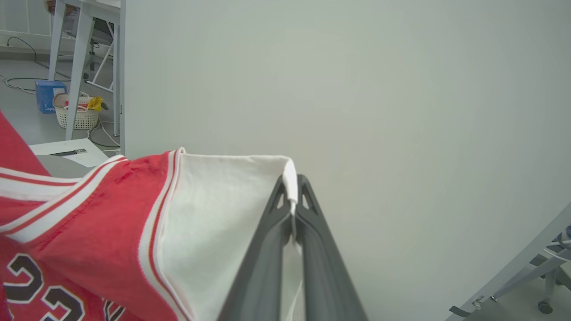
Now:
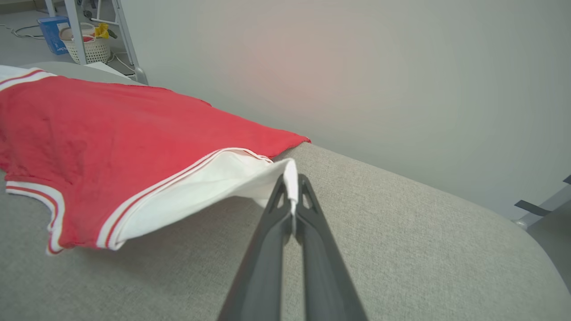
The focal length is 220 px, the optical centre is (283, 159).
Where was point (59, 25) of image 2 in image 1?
[55, 89]
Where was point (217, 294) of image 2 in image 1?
out of view
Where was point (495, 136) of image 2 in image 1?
[400, 269]
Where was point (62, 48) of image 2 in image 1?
[50, 109]
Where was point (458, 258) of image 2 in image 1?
out of view
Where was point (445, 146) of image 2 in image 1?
[367, 271]
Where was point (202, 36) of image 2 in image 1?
[189, 153]
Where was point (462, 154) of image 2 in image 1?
[380, 279]
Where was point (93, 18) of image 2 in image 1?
[89, 80]
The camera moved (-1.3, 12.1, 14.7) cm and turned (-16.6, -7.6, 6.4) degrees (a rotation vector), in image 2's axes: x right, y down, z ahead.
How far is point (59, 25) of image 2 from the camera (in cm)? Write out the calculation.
Match in image 1: (55, 89)
Lens distortion: too large to triangulate
Estimated depth ≈ 126.7 cm
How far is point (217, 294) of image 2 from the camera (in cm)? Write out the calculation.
Match in image 1: out of view, so can't triangulate
Estimated depth ≈ 18.2 cm
